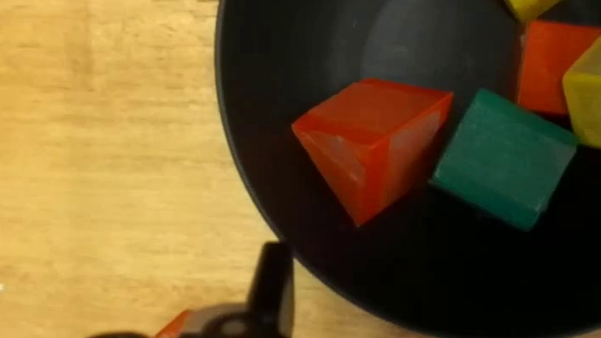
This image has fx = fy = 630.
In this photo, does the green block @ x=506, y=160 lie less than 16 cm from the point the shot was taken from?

no

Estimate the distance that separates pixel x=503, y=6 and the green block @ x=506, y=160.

6.3 cm

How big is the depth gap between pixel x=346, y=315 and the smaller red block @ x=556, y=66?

3.9 cm

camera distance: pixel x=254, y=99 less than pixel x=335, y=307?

yes

